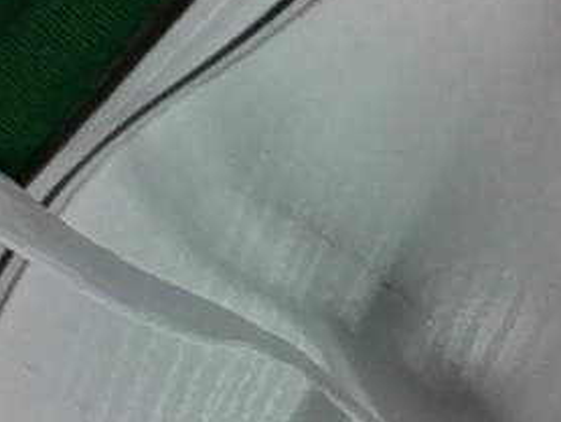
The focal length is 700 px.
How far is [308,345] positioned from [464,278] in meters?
0.030

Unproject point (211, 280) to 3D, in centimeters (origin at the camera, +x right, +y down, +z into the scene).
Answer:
(-1.3, 1.3, 13.0)

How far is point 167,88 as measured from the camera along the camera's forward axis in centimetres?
12.2

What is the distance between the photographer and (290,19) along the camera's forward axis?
0.122m

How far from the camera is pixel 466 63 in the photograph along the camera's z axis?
0.111 metres

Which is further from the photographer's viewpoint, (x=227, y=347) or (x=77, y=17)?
(x=227, y=347)

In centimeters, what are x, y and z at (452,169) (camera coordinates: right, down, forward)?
(2.8, -0.7, 11.2)

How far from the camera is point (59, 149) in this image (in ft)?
0.374

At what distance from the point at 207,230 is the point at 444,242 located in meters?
0.044

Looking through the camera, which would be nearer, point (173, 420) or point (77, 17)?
point (77, 17)

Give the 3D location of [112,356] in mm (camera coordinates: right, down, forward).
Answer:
(-35, 29, 139)

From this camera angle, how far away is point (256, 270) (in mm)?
126

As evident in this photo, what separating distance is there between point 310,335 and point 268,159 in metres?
0.032

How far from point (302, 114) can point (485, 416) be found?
0.061 meters

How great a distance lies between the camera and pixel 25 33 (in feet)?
0.317

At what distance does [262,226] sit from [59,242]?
0.036 metres

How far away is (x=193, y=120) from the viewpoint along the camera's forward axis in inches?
5.17

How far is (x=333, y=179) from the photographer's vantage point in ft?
0.395

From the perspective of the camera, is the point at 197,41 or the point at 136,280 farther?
the point at 136,280

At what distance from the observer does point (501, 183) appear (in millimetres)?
109

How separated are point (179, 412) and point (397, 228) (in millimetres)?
57
